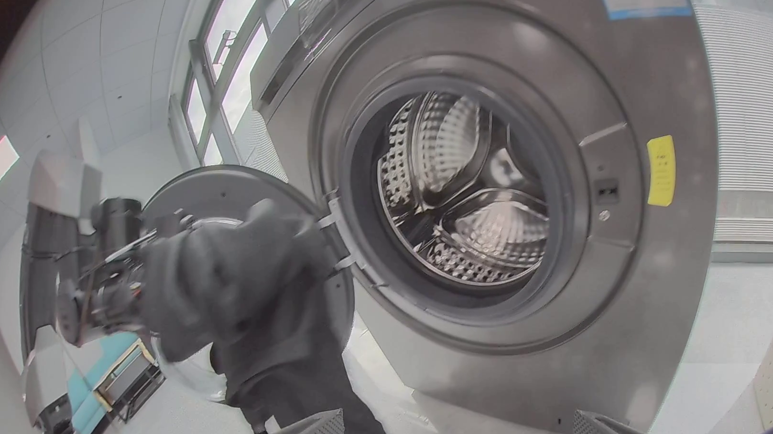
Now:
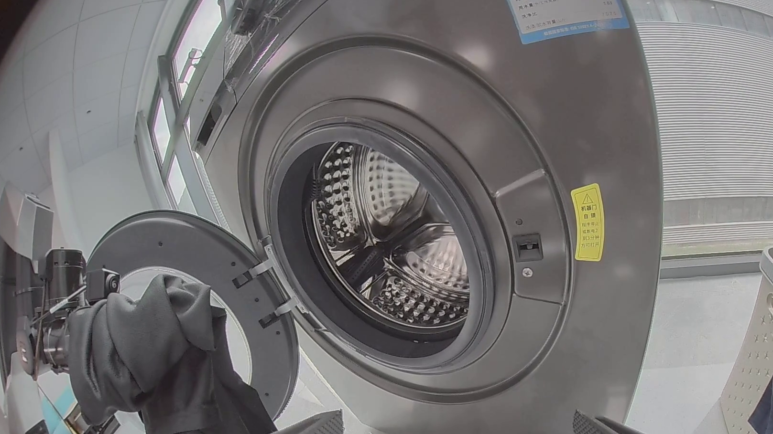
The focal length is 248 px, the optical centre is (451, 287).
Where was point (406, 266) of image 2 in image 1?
[455, 233]
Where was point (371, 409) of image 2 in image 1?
[417, 372]
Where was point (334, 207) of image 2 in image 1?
[389, 172]
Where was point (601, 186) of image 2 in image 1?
[673, 138]
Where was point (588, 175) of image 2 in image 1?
[662, 128]
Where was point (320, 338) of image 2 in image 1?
[377, 294]
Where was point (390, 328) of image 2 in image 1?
[450, 285]
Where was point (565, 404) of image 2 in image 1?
[624, 355]
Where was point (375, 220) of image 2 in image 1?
[427, 188]
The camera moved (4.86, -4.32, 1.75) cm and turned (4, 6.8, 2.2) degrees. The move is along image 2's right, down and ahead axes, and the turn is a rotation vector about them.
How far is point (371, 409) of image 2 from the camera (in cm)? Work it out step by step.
Same point in image 1: (417, 372)
Lens distortion: too large to triangulate
Depth: about 51.1 cm
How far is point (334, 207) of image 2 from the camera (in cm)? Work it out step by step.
Same point in image 1: (389, 172)
Lens distortion: too large to triangulate
Depth: about 52.5 cm
